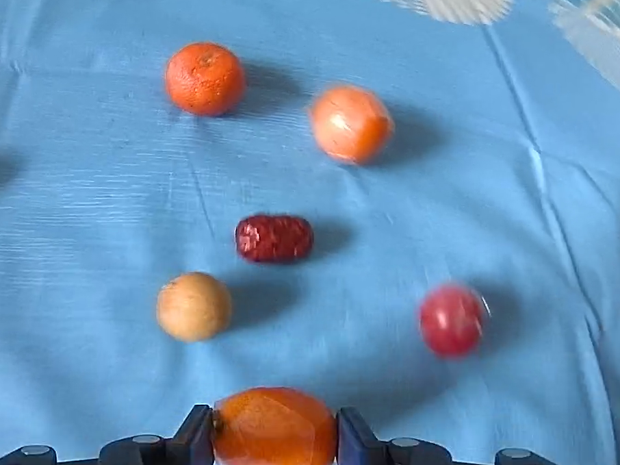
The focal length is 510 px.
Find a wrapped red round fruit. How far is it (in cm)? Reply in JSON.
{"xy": [452, 319], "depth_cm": 21.2}
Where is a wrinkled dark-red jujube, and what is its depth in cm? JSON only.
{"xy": [274, 239], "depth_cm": 20.7}
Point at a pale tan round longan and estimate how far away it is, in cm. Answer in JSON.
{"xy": [194, 307], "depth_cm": 18.3}
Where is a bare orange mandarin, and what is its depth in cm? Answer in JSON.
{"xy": [204, 78], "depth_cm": 21.6}
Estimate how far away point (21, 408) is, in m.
0.17
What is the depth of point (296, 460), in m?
0.13
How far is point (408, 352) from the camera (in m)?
0.22
